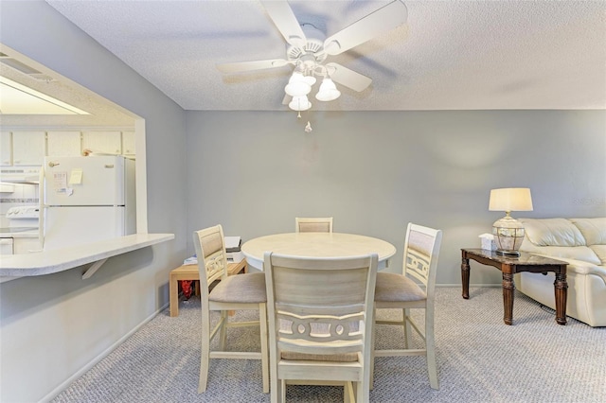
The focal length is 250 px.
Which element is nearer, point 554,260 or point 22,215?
point 554,260

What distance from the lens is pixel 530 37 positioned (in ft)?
5.88

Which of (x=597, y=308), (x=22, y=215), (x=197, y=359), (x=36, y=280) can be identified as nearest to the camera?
(x=36, y=280)

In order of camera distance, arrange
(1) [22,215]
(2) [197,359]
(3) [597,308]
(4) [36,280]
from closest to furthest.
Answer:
(4) [36,280] → (2) [197,359] → (3) [597,308] → (1) [22,215]

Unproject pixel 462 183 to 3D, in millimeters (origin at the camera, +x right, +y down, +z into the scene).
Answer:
(2074, -240, 3271)

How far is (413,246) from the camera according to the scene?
181 cm

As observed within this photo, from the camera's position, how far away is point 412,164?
3283mm

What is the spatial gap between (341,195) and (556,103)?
2790 mm

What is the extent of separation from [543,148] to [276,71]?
11.5ft

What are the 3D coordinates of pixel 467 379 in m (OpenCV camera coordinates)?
(1.04, 1.13, 1.59)

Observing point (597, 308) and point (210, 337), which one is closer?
point (210, 337)

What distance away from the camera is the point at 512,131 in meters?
3.25

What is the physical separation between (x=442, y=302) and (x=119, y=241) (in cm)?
315

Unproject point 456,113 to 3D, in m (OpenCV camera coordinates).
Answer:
(1.99, -1.15, 3.26)

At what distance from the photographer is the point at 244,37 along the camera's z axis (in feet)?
5.80

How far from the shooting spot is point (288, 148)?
328cm

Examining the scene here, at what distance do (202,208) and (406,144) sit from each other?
110 inches

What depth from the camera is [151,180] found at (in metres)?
2.49

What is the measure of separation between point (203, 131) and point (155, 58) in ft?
4.12

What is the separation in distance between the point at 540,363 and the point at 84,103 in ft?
14.3

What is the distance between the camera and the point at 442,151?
10.7 feet

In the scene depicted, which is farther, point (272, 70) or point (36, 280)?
point (272, 70)

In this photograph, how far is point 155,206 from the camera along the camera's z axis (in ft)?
8.39
